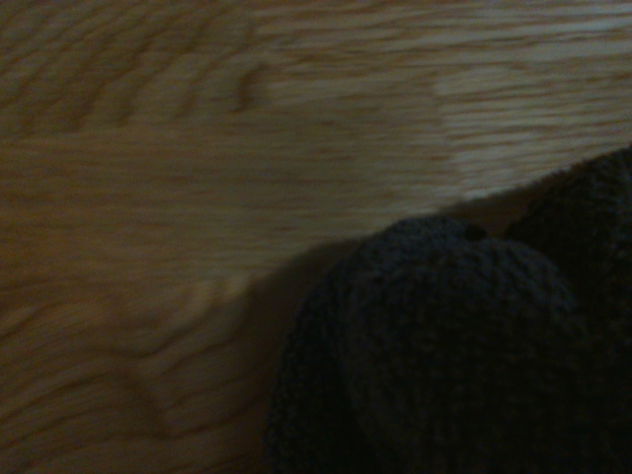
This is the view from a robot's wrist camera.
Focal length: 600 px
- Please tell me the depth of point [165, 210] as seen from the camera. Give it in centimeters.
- Maybe 18.3 cm.
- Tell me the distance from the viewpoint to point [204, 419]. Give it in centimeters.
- Point [204, 419] sits about 17.4 cm away.
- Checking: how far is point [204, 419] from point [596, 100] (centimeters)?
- ~15.5 cm
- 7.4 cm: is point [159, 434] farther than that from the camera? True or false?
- True
